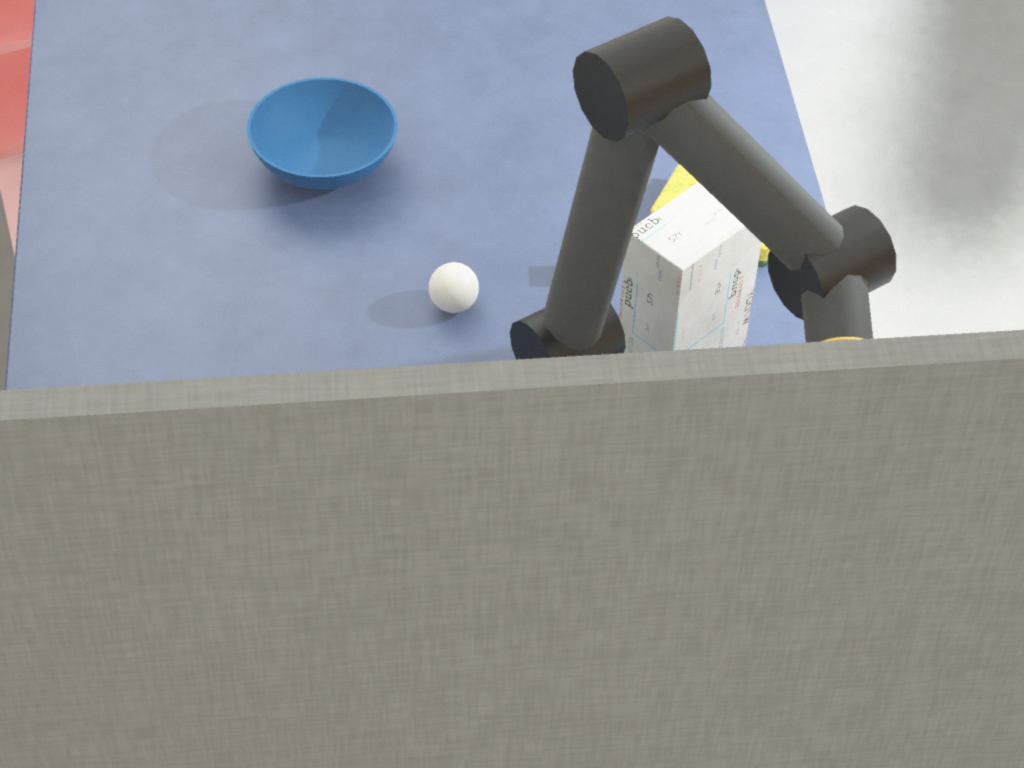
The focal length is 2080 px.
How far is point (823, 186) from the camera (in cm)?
281.7
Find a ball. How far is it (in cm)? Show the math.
Pixel: (453, 287)
Edge pixels: (429, 288), (478, 288)
Apparent span = 478 - 429 = 49 px
Physical span ≈ 4.2 cm
Depth = focal length · physical span / apparent span = 2080 · 4.2 / 49 = 178.3 cm
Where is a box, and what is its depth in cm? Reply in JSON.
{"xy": [688, 277], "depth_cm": 160.7}
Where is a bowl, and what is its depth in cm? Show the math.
Pixel: (322, 132)
Edge pixels: (247, 133), (396, 133)
Apparent span = 396 - 247 = 149 px
Physical span ≈ 13.5 cm
Depth = focal length · physical span / apparent span = 2080 · 13.5 / 149 = 188.5 cm
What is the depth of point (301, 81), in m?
1.914
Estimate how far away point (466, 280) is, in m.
1.758
